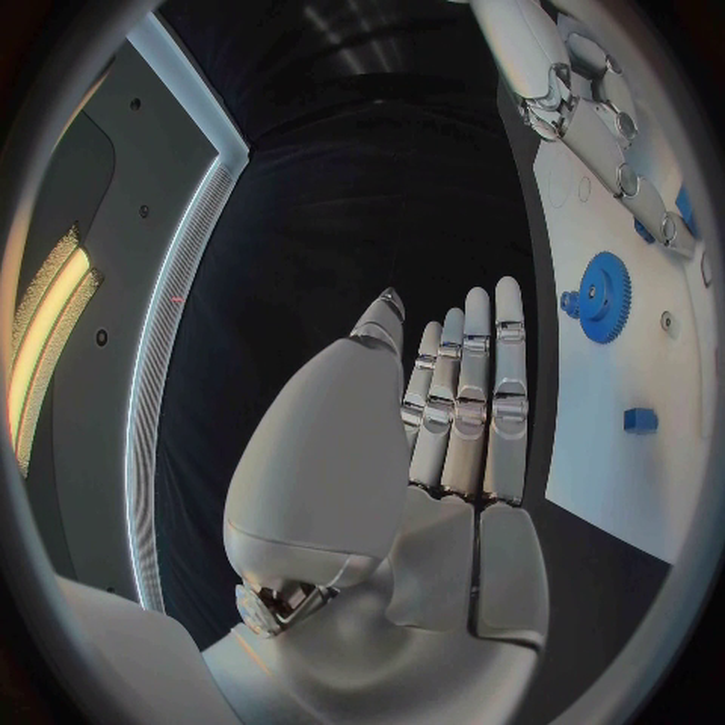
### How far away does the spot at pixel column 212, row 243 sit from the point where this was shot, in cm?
99.1 cm

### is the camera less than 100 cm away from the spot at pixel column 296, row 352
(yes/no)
yes

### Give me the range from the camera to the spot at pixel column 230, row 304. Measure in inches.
31.8 in

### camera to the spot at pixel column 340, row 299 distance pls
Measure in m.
0.649 m

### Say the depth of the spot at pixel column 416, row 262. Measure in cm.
60.3 cm

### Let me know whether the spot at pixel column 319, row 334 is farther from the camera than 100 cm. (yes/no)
no

